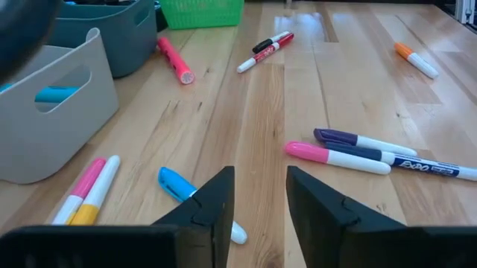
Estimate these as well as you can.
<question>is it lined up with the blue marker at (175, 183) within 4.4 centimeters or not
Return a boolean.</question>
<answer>False</answer>
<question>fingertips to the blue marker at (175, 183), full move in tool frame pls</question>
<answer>Left 6.0 centimeters, down 4.3 centimeters, forward 6.6 centimeters</answer>
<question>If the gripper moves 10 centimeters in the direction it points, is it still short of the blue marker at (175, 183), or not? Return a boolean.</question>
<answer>False</answer>
